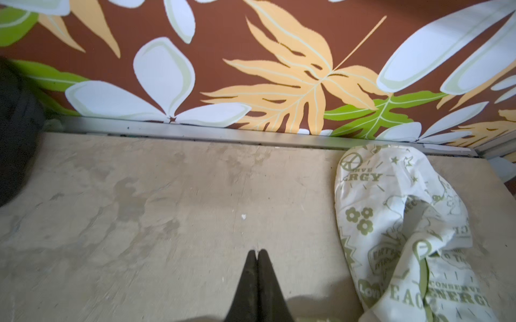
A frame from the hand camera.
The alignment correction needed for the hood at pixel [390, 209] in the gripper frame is 15cm to the right and 5cm down.
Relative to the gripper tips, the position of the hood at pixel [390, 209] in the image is higher.
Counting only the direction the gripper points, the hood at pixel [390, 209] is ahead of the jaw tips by 10cm.
